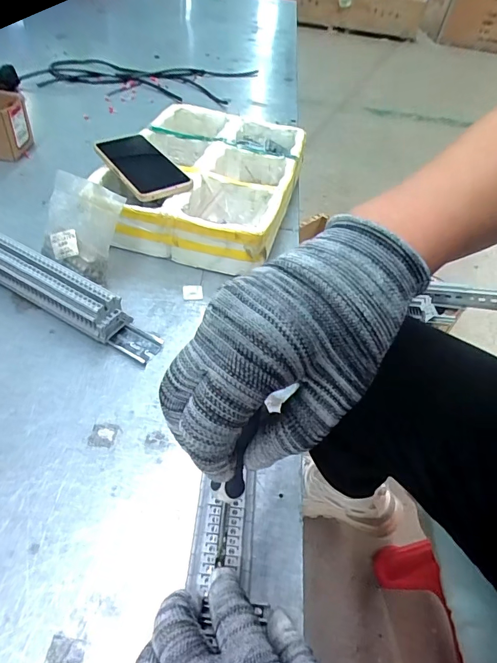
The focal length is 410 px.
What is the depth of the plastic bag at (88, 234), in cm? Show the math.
Opposite edges: (92, 182), (71, 269)
True span ≈ 11.0 cm
Span in the image = √((92 - 71)² + (269 - 182)²) = 89 px
Depth = focal length × true span / span in the image = 410 × 11.0 / 89 = 50.7 cm
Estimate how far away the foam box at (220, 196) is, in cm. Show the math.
Opposite edges: (139, 132), (300, 173)
True span ≈ 26.2 cm
Span in the image = √((300 - 139)² + (173 - 132)²) = 166 px
Depth = focal length × true span / span in the image = 410 × 26.2 / 166 = 64.7 cm
